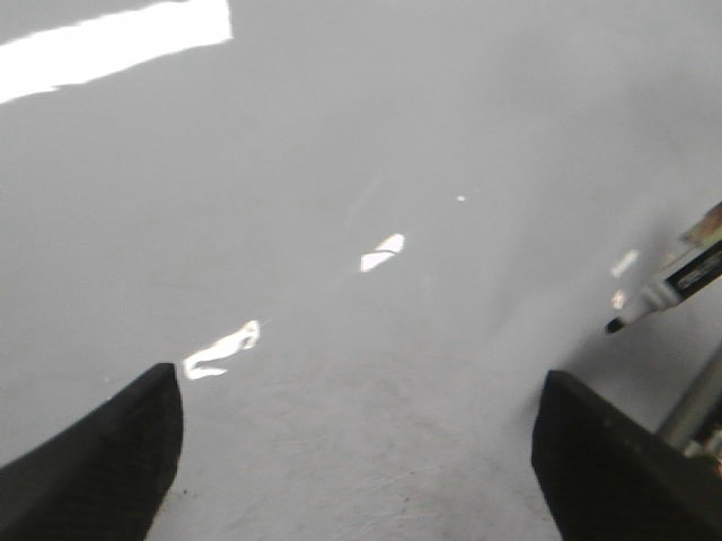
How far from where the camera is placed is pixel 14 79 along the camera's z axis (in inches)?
7.69

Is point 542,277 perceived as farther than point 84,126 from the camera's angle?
Yes

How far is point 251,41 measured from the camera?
24.6cm

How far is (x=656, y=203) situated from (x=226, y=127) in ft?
0.960

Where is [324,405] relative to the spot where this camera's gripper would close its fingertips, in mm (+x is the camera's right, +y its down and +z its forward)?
(-15, 32, 113)

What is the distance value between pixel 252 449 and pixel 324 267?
7.8 cm

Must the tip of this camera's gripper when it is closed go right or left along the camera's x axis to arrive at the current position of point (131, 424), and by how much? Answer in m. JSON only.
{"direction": "left", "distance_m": 0.037}

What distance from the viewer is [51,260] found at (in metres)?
0.191

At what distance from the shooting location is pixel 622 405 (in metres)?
0.320

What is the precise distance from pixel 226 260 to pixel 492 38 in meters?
0.210

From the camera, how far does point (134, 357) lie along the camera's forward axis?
0.649 feet

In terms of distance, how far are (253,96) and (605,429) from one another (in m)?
0.198

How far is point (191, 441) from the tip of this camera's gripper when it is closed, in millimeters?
111

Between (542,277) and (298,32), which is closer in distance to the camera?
(298,32)

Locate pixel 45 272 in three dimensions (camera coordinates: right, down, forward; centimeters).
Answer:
(-10.7, 0.8, 18.9)

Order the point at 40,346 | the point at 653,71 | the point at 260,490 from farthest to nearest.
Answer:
1. the point at 653,71
2. the point at 260,490
3. the point at 40,346

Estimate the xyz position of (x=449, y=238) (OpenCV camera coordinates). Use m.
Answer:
(0.044, -0.005, 0.281)

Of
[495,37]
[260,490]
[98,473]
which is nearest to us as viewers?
[98,473]

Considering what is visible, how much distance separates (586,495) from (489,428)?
18.1 centimetres

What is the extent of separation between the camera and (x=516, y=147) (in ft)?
1.046

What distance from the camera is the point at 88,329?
0.192m

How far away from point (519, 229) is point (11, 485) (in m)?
0.274

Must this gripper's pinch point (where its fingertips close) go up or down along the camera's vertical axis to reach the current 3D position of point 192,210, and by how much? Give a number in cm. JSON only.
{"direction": "up", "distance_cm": 4.8}

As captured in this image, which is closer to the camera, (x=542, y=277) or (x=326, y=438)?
(x=326, y=438)

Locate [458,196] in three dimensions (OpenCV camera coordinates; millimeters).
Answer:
(50, -27, 290)

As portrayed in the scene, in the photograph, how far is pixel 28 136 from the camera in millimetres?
194

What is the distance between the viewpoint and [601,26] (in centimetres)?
38.6
